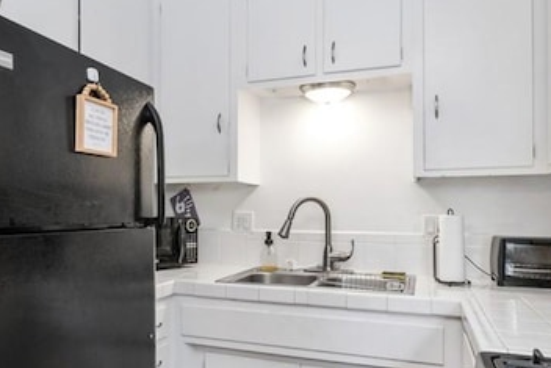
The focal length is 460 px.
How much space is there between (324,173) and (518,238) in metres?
0.90

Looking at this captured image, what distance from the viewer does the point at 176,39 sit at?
229 cm

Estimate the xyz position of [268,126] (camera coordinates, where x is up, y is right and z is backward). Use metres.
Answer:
(0.30, -0.04, -2.44)

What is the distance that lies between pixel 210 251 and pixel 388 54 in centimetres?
132

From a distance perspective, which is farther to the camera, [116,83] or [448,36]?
[448,36]

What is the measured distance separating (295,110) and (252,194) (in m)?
0.49

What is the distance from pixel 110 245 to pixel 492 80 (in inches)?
61.0

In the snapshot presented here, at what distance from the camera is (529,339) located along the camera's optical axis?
3.67 ft

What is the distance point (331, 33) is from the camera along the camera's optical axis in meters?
2.05

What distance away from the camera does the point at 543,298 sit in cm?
162

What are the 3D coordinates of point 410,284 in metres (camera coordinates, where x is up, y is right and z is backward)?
(-0.42, 0.56, -1.92)

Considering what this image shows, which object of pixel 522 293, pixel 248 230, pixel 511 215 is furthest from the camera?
pixel 248 230

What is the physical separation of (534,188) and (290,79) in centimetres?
115

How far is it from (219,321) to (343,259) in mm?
712

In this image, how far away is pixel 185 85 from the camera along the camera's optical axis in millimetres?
2266

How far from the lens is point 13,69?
3.11ft

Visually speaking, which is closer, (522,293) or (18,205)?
(18,205)

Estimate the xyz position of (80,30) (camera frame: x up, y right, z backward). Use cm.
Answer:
(60, -78, -181)

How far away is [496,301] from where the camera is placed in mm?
1574

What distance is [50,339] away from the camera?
0.99m

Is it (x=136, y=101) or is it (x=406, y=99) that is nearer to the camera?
(x=136, y=101)

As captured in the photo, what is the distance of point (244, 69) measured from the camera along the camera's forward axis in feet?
7.13

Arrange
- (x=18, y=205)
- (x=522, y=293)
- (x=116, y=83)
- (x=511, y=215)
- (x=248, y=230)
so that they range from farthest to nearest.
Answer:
(x=248, y=230) > (x=511, y=215) > (x=522, y=293) > (x=116, y=83) > (x=18, y=205)
